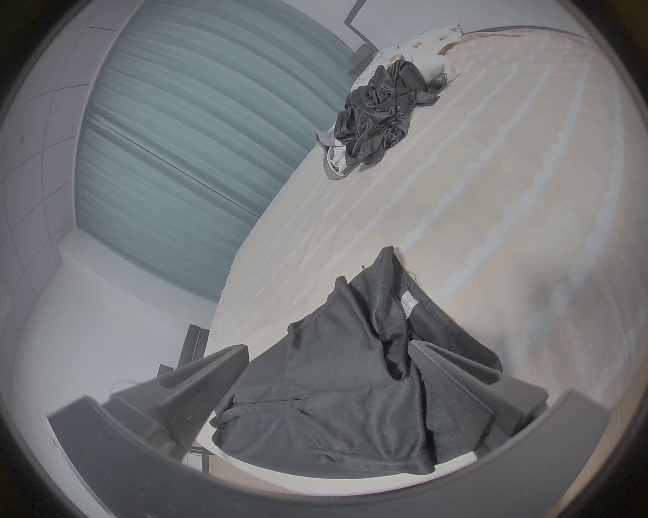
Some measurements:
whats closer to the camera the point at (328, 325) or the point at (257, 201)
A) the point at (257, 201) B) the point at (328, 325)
B
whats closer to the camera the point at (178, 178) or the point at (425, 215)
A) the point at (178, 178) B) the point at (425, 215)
B
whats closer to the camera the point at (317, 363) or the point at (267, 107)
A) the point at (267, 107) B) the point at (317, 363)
B
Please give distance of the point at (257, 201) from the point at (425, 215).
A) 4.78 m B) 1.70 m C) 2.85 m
B
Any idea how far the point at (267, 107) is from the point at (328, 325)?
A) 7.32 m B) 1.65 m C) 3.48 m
B
